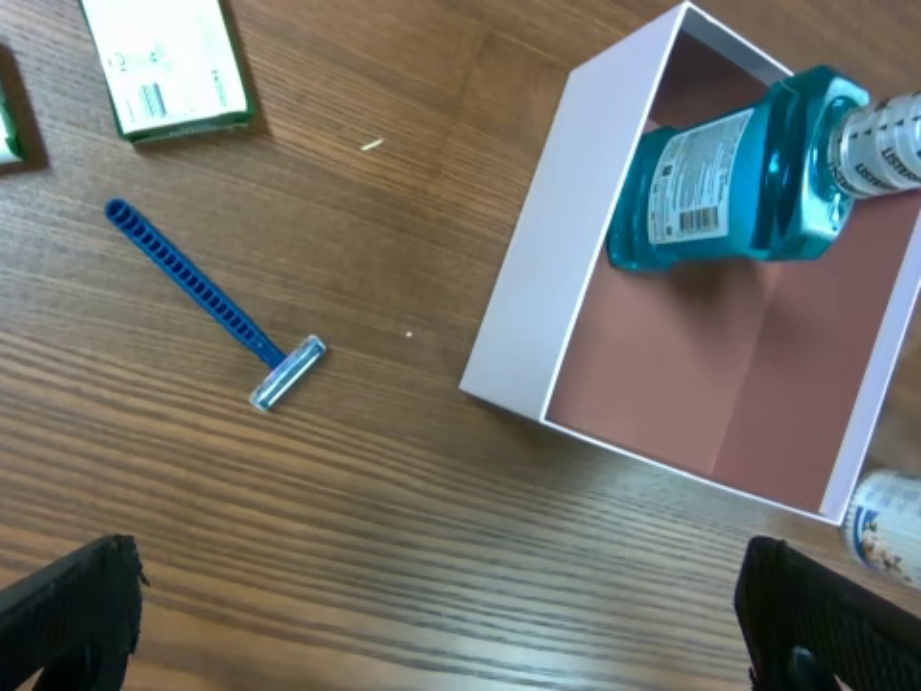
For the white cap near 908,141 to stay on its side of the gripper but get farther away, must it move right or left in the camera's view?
Right
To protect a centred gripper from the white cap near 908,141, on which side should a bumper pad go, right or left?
Right
